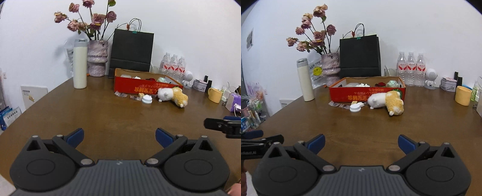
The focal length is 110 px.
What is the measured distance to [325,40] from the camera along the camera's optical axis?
25.63 inches

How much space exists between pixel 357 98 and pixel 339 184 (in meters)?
0.440

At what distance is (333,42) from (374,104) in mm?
635

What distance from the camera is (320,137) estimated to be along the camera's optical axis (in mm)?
118

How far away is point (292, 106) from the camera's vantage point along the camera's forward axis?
0.522 metres

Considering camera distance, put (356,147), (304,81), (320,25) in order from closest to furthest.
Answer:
(356,147) → (304,81) → (320,25)

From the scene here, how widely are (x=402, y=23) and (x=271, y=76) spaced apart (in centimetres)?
153.0

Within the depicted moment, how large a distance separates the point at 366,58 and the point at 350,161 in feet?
1.891

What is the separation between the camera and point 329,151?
247 mm

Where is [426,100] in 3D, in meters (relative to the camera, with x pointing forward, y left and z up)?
(0.471, -0.310, 0.041)

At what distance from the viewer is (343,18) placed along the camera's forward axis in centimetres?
60.9

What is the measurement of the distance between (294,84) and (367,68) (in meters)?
0.824

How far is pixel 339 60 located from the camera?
2.387 ft

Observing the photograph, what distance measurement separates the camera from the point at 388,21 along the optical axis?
1.837 ft

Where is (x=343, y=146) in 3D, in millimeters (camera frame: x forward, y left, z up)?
(260, 44, -92)

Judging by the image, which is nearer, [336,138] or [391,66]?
[336,138]

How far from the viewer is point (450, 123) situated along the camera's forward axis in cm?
29.4

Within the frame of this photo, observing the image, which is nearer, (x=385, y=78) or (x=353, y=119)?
(x=353, y=119)

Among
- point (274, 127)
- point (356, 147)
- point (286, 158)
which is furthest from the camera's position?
point (274, 127)

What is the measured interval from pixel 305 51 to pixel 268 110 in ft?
4.498

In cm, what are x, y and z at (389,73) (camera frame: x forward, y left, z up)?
(70.7, -18.0, 23.7)

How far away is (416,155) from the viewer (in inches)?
2.67

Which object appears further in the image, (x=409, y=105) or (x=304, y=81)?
(x=304, y=81)
